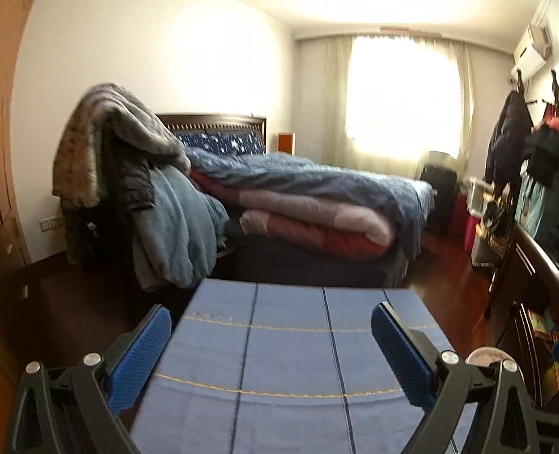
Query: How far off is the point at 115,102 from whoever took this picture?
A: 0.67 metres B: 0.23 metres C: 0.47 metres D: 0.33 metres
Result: C: 0.47 metres
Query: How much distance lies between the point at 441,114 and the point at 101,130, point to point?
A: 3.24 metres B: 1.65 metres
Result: A: 3.24 metres
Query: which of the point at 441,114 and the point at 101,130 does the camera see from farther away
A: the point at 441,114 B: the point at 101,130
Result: A: the point at 441,114
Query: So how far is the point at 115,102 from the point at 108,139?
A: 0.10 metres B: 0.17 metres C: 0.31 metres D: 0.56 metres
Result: A: 0.10 metres
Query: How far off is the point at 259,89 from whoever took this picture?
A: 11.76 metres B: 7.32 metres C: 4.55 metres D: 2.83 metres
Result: D: 2.83 metres
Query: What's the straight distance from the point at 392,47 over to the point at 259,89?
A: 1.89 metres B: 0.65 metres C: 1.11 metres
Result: A: 1.89 metres
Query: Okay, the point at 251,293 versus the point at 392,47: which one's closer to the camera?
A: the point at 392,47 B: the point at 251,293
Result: B: the point at 251,293
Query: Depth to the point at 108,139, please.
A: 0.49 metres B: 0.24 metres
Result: A: 0.49 metres
